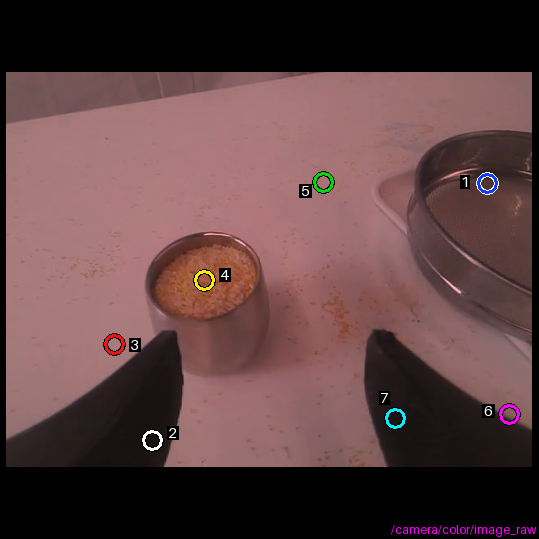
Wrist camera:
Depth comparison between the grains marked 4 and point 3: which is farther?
point 3
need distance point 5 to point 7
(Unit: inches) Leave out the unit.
13.3
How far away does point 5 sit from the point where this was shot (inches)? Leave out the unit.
16.2
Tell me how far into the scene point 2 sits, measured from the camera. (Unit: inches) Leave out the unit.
3.7
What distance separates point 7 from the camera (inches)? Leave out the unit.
3.7
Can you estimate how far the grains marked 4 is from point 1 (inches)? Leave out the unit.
11.9
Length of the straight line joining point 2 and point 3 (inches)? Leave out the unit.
8.4
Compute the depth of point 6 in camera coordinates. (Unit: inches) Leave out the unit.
9.8
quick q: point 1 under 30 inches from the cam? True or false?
True
